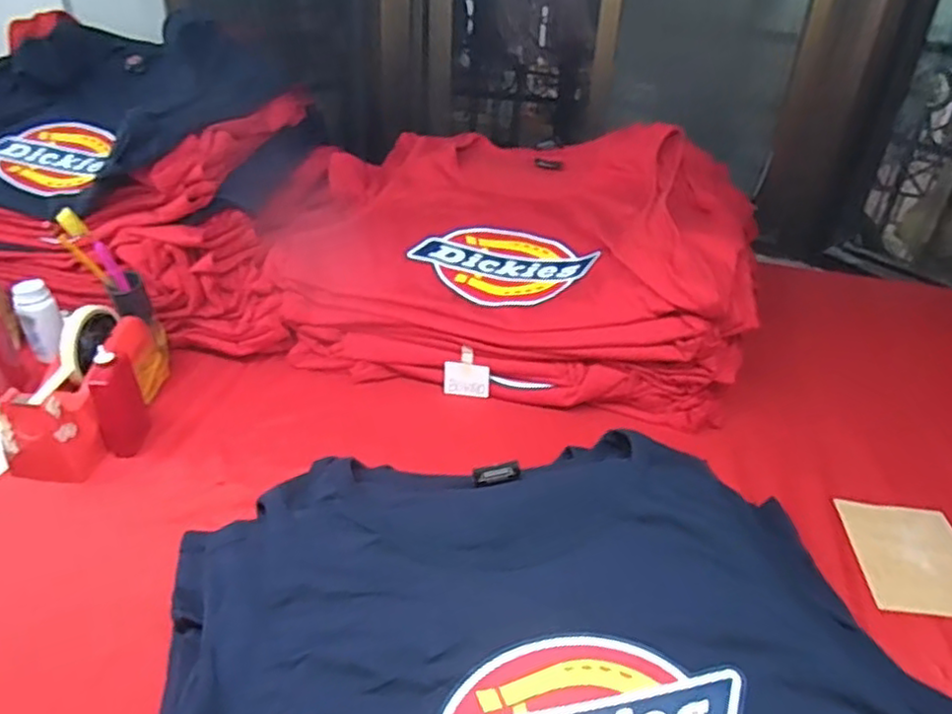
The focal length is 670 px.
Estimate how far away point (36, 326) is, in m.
0.777
